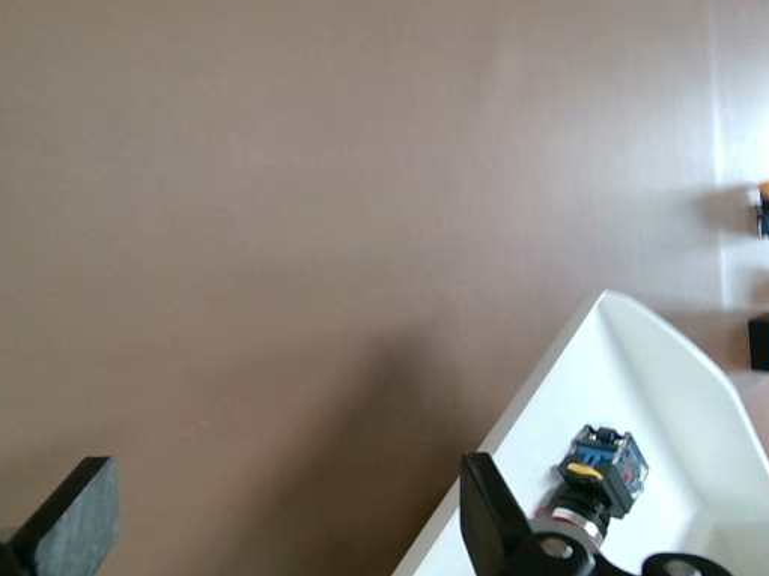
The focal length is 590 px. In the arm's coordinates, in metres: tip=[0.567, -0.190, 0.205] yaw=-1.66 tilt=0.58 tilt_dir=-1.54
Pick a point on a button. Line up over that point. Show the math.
Button: at (602, 468)
Going straight down, the gripper lands at: (115, 348)
Gap right in the picture ~ 0.218 m
Gap up in the picture ~ -0.066 m
Picture right, in the arm's axes = (cos(yaw), sin(yaw)) = (cos(-1.66), sin(-1.66)) = (-0.089, -0.996)
Picture up, in the arm's axes = (-sin(yaw), cos(yaw)) = (0.996, -0.089)
Move = gap right * picture right + gap up * picture up = 0.218 * (-0.089, -0.996) + (-0.066) * (0.996, -0.089) = (-0.085, -0.211) m
Goal = tip + move = (0.567, -0.190) + (-0.085, -0.211) = (0.482, -0.401) m
Distance to move = sqrt((-0.085)**2 + (-0.211)**2) = 0.227 m
Lined up before the move (within 0.02 m)? 0.227 >= 0.02, so no
